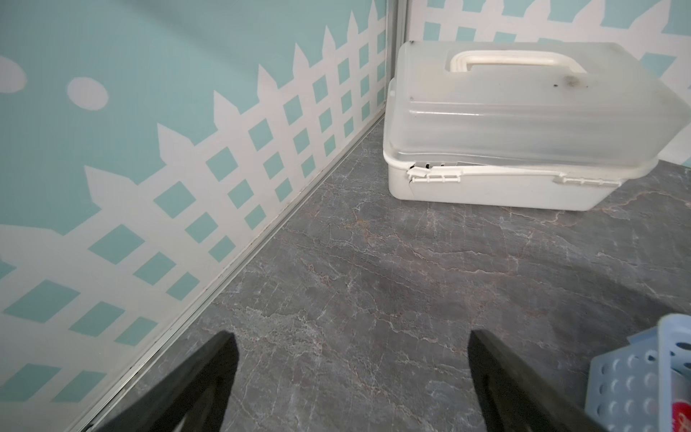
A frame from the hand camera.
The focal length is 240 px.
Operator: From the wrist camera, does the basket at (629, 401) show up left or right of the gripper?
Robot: Right, I think.
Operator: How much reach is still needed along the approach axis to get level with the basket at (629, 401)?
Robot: The basket at (629, 401): 2.5 cm.
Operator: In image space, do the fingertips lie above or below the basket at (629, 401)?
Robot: The fingertips appear above the basket at (629, 401) in the photo.
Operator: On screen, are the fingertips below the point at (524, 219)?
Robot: Yes.
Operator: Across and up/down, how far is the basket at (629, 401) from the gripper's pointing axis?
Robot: It's 18.5 cm right and 8.9 cm down in the gripper's frame.
